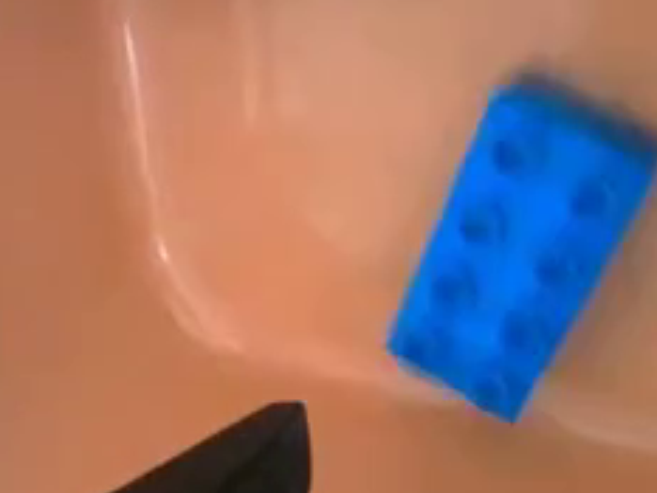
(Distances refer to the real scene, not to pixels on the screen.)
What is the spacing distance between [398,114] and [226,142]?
0.04 meters

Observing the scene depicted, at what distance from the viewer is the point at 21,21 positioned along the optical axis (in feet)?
0.63

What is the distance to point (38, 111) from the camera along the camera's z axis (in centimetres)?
20.1

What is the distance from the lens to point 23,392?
0.20 metres

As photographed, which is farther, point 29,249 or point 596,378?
point 29,249

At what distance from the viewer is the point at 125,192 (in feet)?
0.72

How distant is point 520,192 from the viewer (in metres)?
0.16

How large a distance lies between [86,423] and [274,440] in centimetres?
12.3

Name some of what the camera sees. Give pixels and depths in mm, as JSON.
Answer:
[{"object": "blue block", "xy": [523, 252], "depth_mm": 159}, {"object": "orange tray", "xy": [430, 105], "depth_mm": 179}]

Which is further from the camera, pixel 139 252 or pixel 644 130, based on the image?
pixel 139 252

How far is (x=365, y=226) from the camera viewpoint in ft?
0.65

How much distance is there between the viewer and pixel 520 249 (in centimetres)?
16.0

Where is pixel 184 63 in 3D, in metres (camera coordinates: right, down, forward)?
(-0.029, -0.039, 0.204)

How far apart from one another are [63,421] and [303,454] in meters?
0.12

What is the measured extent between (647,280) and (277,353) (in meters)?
0.09

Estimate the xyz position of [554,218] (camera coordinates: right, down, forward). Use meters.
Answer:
(0.039, -0.005, 0.154)

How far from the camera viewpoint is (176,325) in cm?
22.8
